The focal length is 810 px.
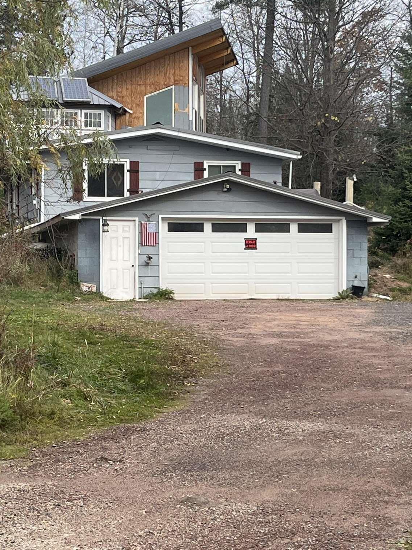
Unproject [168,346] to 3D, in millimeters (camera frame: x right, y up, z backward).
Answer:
(-547, -1058, -11942)

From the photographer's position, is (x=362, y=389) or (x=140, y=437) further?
(x=362, y=389)

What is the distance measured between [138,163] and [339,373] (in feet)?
47.0

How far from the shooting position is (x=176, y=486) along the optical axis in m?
5.78

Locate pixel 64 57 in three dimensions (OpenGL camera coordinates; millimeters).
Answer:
(-1611, 2486, -9205)

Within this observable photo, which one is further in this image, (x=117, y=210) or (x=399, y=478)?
(x=117, y=210)

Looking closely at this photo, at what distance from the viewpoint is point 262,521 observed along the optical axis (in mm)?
5039

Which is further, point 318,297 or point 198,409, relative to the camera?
point 318,297

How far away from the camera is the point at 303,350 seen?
1231cm

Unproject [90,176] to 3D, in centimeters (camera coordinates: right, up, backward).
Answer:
(-323, 274, -2247)

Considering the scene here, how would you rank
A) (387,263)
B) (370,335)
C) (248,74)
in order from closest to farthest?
(370,335) < (387,263) < (248,74)

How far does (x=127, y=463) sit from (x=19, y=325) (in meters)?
5.46

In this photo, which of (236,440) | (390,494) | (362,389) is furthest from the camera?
(362,389)

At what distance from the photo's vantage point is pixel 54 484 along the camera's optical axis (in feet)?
18.9

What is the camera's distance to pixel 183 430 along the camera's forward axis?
7494mm

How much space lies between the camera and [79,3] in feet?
31.0

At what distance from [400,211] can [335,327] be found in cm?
1102

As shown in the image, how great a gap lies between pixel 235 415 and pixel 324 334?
6.29 meters

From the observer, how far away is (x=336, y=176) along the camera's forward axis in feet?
110

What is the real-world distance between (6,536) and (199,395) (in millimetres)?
4586

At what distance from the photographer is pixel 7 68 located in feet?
27.1

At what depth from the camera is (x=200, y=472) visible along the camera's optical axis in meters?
6.12

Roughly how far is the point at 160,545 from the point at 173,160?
19794mm
